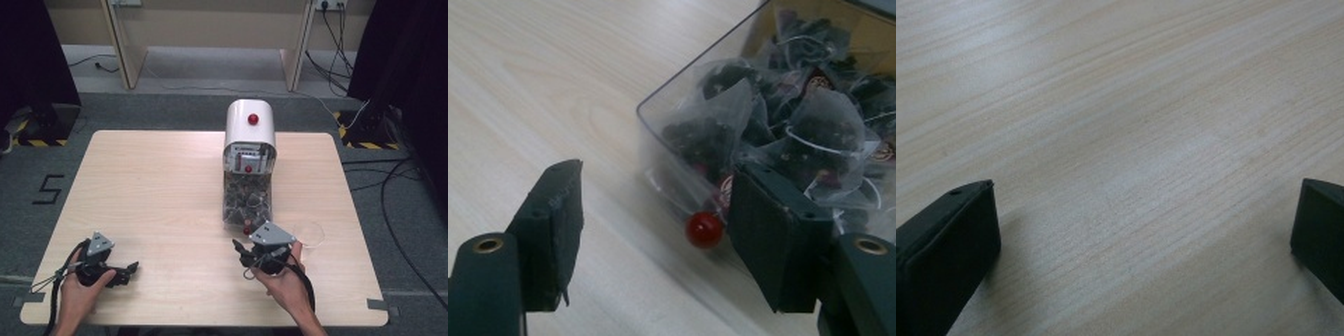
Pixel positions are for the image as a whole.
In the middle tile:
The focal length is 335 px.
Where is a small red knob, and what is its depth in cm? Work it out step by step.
Location: (703, 229)
Edge pixels: (705, 212), (705, 249)
Apparent span = 249 − 212 = 37 px
Physical span ≈ 1.7 cm
Depth = focal length × physical span ÷ apparent span = 335 × 1.7 ÷ 37 = 15.4 cm
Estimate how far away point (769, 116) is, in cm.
18.7
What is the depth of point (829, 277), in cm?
6.9
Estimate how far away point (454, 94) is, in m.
0.25
